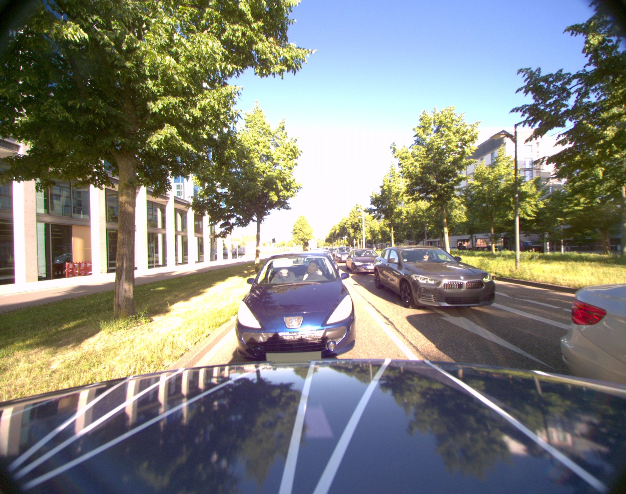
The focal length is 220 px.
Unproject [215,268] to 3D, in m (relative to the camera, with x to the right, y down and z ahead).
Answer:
(-9.30, 1.79, 20.60)

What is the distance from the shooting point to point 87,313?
19.8ft

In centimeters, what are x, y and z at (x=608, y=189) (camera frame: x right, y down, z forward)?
(2178, -445, 1625)

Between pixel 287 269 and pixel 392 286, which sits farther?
pixel 392 286

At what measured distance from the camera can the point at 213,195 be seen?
13336 mm

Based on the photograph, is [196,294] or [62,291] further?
[62,291]

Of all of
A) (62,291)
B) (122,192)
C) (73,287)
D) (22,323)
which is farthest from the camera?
(73,287)

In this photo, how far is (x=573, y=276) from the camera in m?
8.30

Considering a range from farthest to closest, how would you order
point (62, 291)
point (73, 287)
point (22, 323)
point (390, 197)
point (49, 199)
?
point (390, 197) → point (49, 199) → point (73, 287) → point (62, 291) → point (22, 323)

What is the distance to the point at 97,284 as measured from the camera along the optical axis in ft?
37.6

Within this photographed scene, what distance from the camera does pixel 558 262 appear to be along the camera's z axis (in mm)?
15436

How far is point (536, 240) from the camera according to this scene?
5020cm

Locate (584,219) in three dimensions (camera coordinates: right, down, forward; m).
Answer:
(30.51, -3.38, 24.78)

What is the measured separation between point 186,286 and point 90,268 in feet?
39.2

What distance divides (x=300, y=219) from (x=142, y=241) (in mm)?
37829

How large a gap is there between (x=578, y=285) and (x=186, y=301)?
12186 mm

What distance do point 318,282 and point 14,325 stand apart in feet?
24.3

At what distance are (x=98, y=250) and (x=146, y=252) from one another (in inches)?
163

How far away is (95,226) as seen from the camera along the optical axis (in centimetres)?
1469

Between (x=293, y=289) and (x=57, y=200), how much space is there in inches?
909

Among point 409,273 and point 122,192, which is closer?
point 122,192

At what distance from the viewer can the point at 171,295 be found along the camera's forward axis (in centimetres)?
819

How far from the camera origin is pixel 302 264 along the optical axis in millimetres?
4329
